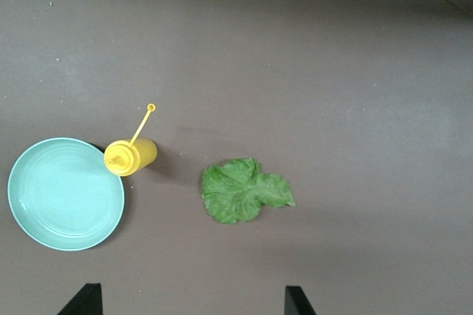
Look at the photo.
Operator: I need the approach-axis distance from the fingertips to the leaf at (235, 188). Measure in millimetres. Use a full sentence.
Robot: The forward distance from the fingertips along the approach axis to the leaf at (235, 188) is 389 mm.
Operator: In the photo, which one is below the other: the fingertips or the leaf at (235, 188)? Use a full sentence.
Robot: The fingertips appear below the leaf at (235, 188) in the photo.
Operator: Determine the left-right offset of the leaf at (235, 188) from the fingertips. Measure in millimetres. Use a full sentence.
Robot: The TCP must translate sideways to align with the leaf at (235, 188), by 47 mm to the right.
